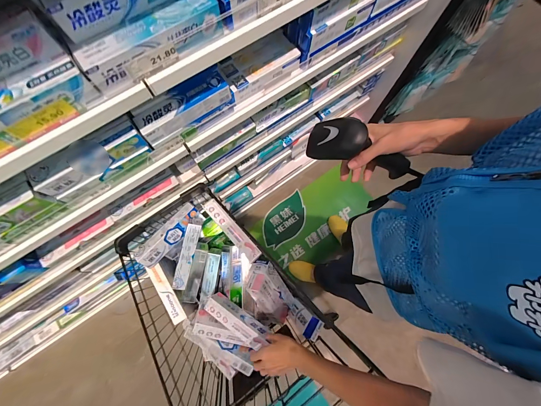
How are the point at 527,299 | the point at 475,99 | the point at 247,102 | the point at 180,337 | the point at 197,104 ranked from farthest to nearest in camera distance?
the point at 475,99 > the point at 180,337 > the point at 247,102 > the point at 197,104 > the point at 527,299

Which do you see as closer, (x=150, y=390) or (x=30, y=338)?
(x=30, y=338)

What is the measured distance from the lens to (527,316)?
0.642 ft

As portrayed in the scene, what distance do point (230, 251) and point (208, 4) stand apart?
628mm

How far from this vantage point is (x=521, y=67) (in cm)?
146.9

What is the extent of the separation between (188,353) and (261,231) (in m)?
0.74

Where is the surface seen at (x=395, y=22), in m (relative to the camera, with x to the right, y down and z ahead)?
(0.377, -0.544, 0.752)

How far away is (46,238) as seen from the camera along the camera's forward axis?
0.59 metres

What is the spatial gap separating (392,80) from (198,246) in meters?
1.06

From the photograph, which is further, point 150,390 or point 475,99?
point 475,99

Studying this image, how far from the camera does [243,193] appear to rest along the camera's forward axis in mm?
1218

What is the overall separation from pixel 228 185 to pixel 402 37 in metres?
0.85

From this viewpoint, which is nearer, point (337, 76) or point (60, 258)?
point (60, 258)

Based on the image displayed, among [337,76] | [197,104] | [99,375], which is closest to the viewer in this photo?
[197,104]

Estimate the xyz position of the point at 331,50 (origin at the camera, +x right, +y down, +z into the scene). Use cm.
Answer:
(17.2, -42.8, 70.0)

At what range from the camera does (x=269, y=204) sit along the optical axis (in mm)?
1448

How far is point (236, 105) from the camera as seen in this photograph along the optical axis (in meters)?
0.66

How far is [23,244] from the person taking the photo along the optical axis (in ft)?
1.88

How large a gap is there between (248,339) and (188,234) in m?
0.34

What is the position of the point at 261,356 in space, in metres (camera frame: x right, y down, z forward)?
(-0.020, 0.351, 0.571)

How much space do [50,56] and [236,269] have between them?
638mm

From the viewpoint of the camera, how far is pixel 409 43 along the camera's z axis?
3.012 ft

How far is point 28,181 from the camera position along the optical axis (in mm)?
491
